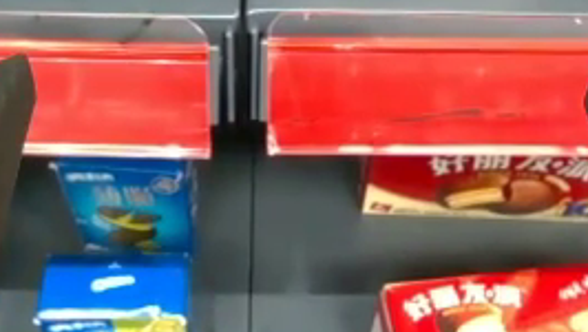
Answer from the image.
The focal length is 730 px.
the point at x=299, y=189 depth estimate: 65.9 cm
the point at x=87, y=65 depth estimate: 22.9 cm
the point at x=113, y=218 depth estimate: 55.9 cm
